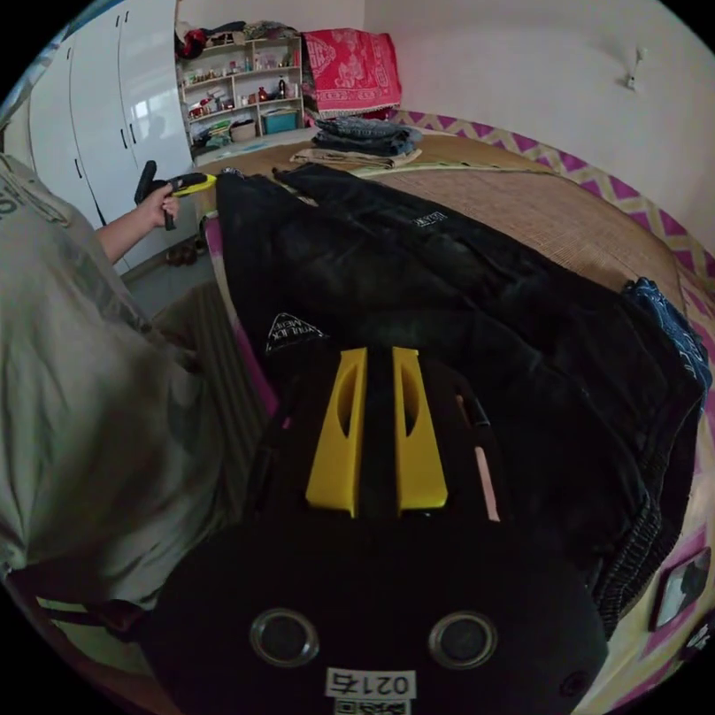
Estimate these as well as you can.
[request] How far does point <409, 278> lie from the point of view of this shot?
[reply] 0.342 metres
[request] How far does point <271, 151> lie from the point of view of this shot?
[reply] 1.162 metres
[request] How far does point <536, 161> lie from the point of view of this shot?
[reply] 1.320 metres
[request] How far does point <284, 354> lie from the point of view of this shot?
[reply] 0.286 metres
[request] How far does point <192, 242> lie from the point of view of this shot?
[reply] 2.248 metres
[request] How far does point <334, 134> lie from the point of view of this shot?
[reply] 0.758 metres
